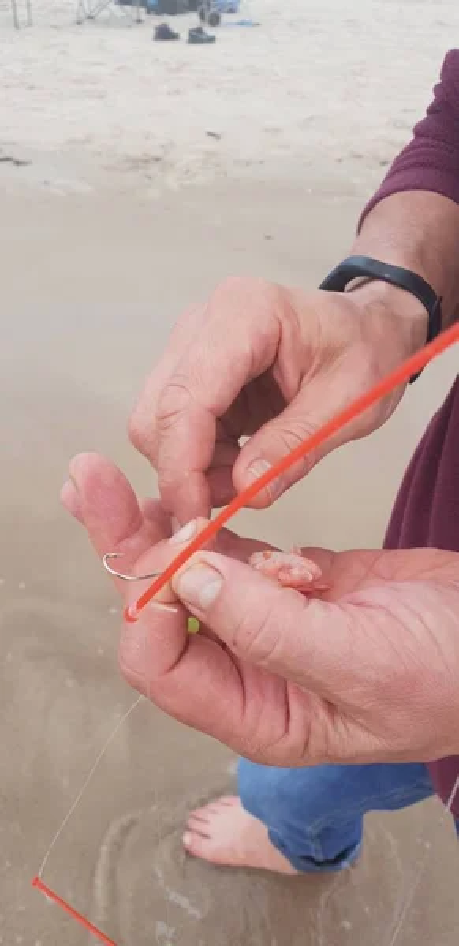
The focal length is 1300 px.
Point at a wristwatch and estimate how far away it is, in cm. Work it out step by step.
Pixel: (395, 279)
Edge pixels: (339, 264), (440, 311)
Span in pixels = √((440 - 339)² + (311 - 264)²) = 111 px
Real span ≈ 6.3 cm
Distance = focal length × real span / span in pixels = 1300 × 6.3 / 111 = 73.8 cm
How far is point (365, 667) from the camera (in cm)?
56.7
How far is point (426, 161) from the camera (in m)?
0.772
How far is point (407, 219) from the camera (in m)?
0.760
